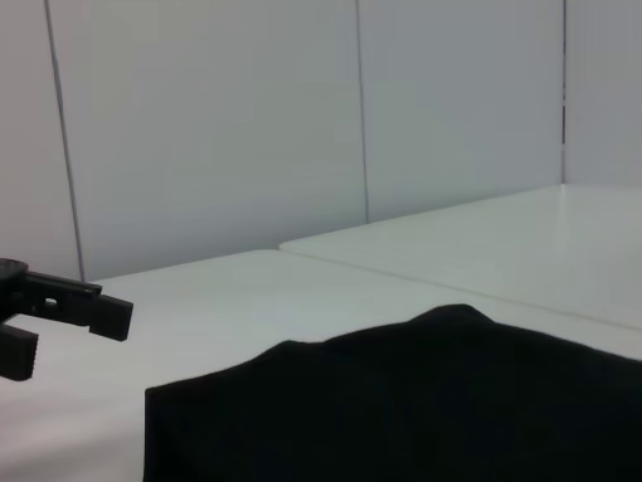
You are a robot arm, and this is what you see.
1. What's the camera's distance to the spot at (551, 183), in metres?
1.231 metres
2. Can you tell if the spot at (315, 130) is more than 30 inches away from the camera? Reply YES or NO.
YES
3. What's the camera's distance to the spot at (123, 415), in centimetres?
45.2 centimetres
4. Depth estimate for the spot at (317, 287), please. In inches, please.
28.2 inches
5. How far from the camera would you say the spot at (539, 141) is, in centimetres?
120.2 centimetres
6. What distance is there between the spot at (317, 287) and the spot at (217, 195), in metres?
0.259 metres
